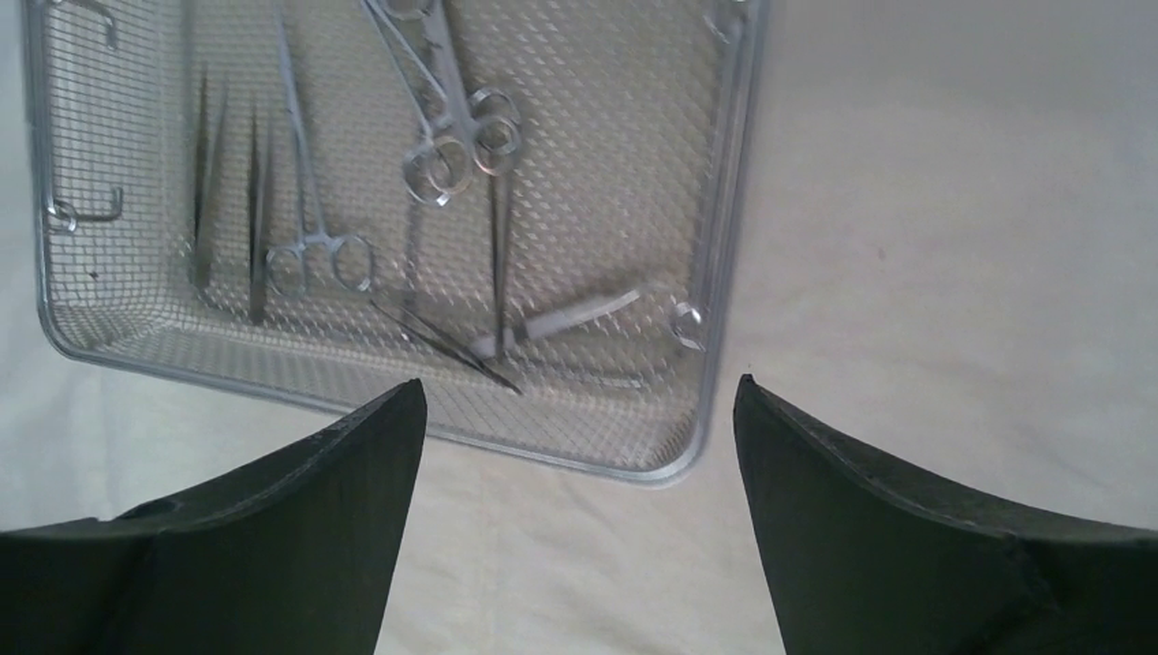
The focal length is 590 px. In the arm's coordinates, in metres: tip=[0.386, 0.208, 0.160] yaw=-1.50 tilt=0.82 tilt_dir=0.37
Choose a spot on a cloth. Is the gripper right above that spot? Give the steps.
Cloth: at (942, 317)
Spot straight below the gripper: (666, 330)
Offset right in the image ≈ 0.120 m
Offset up in the image ≈ 0.011 m
Image right, in the arm's axes = (cos(yaw), sin(yaw)) = (cos(-1.50), sin(-1.50)) = (0.071, -0.997)
Image up, in the arm's axes = (-sin(yaw), cos(yaw)) = (0.997, 0.071)
Move = offset right * image right + offset up * image up = 0.120 * (0.071, -0.997) + 0.011 * (0.997, 0.071) = (0.019, -0.119) m
New position = tip + move = (0.386, 0.208) + (0.019, -0.119) = (0.405, 0.089) m
Length of the move = sqrt(0.019^2 + (-0.119)^2) = 0.121 m
Lined up (within 0.02 m)? 0.121 >= 0.02, so no
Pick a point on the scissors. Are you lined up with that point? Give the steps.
Scissors: at (291, 251)
Spot straight below the gripper: (666, 330)
Offset right in the image ≈ -0.216 m
Offset up in the image ≈ 0.037 m
Image right, in the arm's axes = (cos(yaw), sin(yaw)) = (cos(-1.50), sin(-1.50)) = (0.071, -0.997)
Image up, in the arm's axes = (-sin(yaw), cos(yaw)) = (0.997, 0.071)
Move = offset right * image right + offset up * image up = -0.216 * (0.071, -0.997) + 0.037 * (0.997, 0.071) = (0.022, 0.218) m
New position = tip + move = (0.386, 0.208) + (0.022, 0.218) = (0.408, 0.426) m
Length of the move = sqrt(0.022^2 + 0.218^2) = 0.219 m
Lined up (within 0.02 m)? 0.219 >= 0.02, so no
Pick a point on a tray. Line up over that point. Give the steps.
Tray: at (628, 74)
Spot straight below the gripper: (666, 330)
Offset right in the image ≈ -0.020 m
Offset up in the image ≈ 0.120 m
Image right, in the arm's axes = (cos(yaw), sin(yaw)) = (cos(-1.50), sin(-1.50)) = (0.071, -0.997)
Image up, in the arm's axes = (-sin(yaw), cos(yaw)) = (0.997, 0.071)
Move = offset right * image right + offset up * image up = -0.020 * (0.071, -0.997) + 0.120 * (0.997, 0.071) = (0.118, 0.028) m
New position = tip + move = (0.386, 0.208) + (0.118, 0.028) = (0.504, 0.236) m
Length of the move = sqrt(0.118^2 + 0.028^2) = 0.121 m
Lined up before moving (within 0.02 m)? 0.121 >= 0.02, so no
